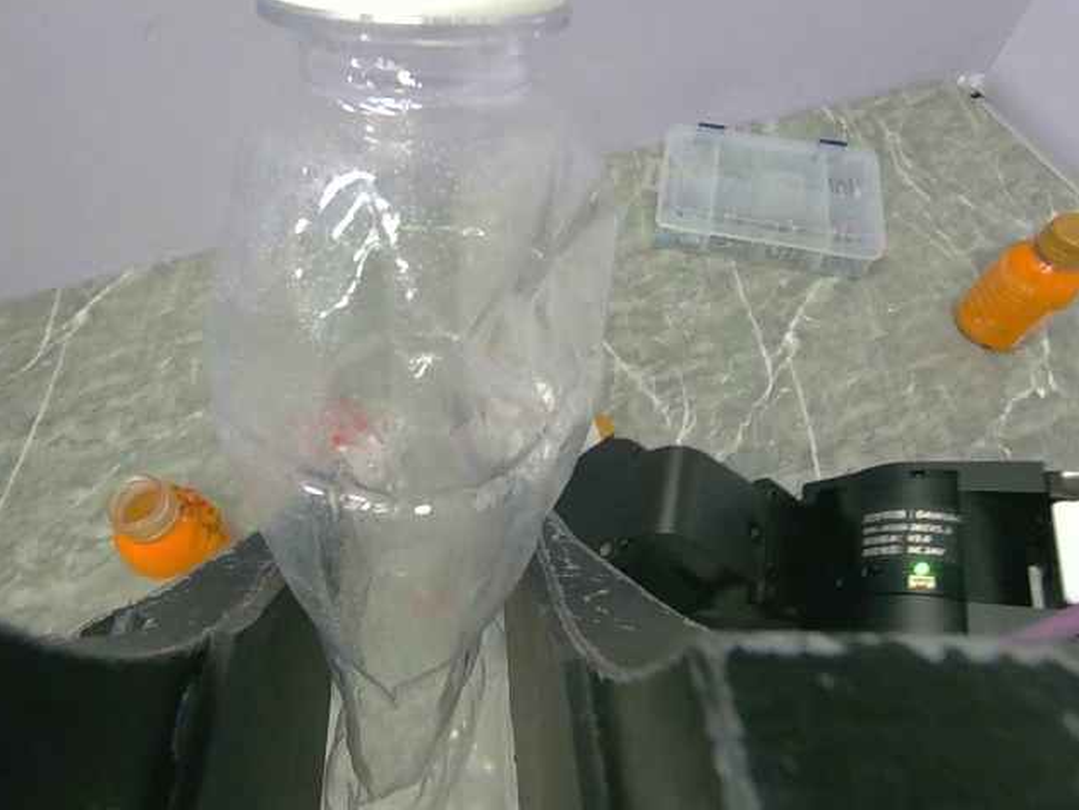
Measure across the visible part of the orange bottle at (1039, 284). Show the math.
Actual size ~ 6.2 cm
Edges: (1007, 249), (1062, 308)
Size in pixels = sqrt((1062 - 1007)**2 + (308 - 249)**2) = 81 px
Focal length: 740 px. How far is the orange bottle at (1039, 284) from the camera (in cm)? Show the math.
Depth = focal length * actual size / size in pixels = 740 * 6.2 / 81 = 56.6 cm
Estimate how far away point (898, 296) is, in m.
0.67
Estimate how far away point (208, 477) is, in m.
0.59
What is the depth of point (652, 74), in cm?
71.4
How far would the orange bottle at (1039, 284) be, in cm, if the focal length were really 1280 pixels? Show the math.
Depth = focal length * actual size / size in pixels = 1280 * 6.2 / 81 = 98.0 cm
